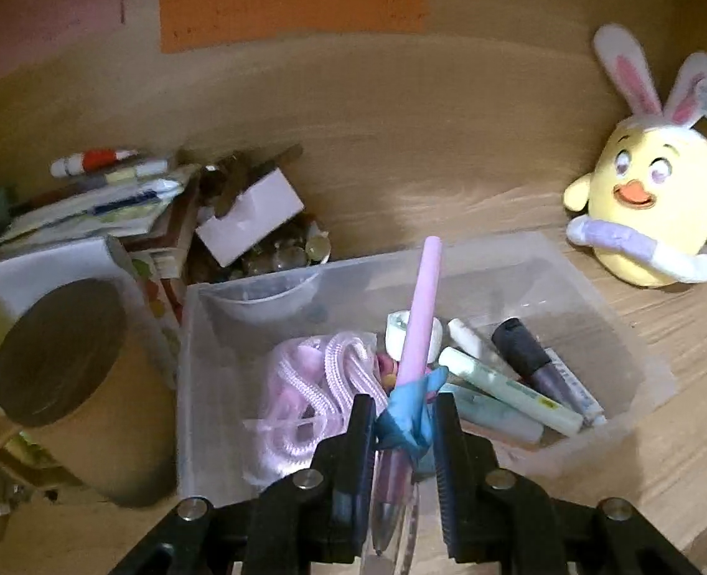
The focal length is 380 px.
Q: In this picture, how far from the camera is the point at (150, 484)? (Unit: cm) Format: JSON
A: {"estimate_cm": 18}
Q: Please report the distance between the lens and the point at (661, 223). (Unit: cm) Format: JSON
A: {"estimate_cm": 26}
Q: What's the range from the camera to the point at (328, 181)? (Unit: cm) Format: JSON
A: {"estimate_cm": 33}
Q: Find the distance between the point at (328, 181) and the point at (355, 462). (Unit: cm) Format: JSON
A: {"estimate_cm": 28}
